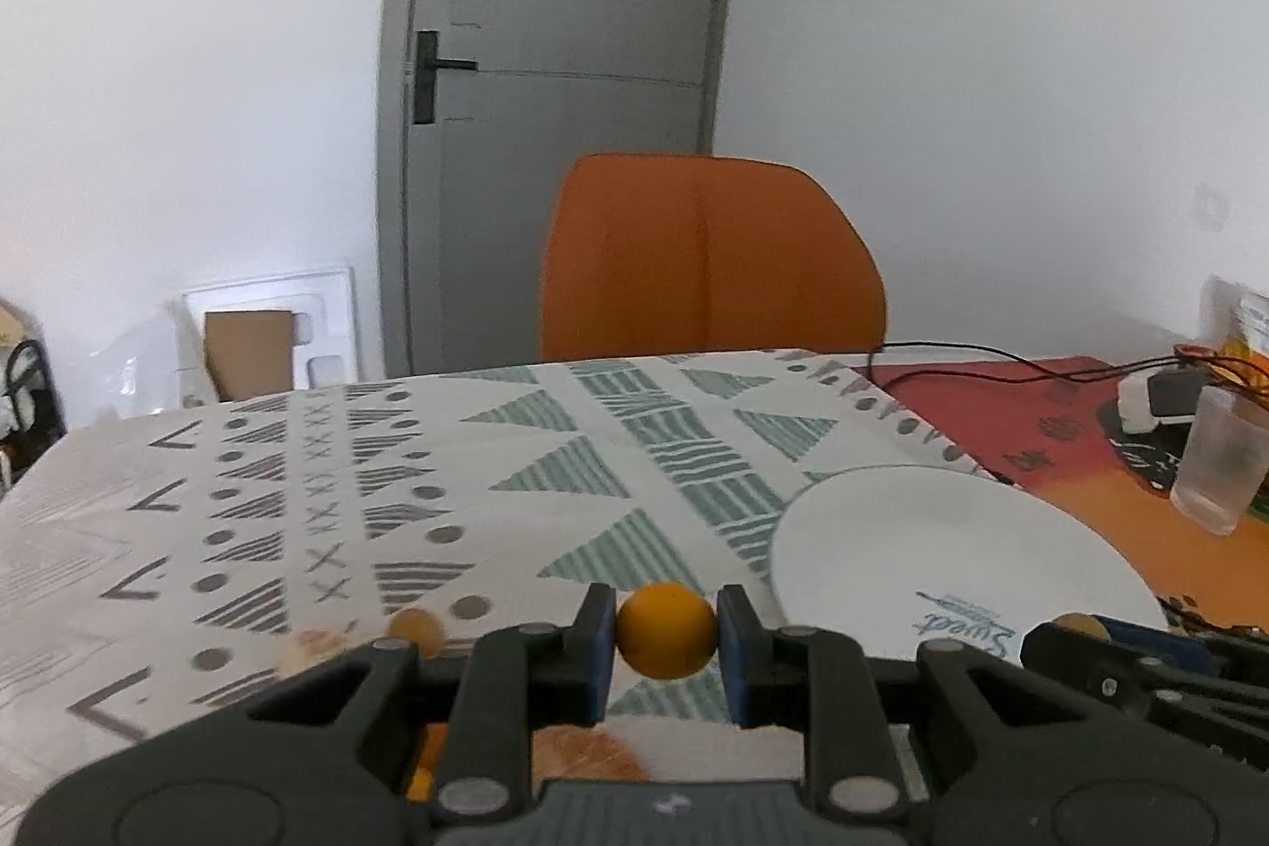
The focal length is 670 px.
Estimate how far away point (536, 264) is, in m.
1.695
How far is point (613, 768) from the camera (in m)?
0.209
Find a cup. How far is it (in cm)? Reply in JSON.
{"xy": [1231, 448], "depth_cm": 38.5}
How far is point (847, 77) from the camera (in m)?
1.192
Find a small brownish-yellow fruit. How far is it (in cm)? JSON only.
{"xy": [664, 622], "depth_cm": 13.1}
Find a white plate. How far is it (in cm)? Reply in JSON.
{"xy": [893, 558], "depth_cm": 33.6}
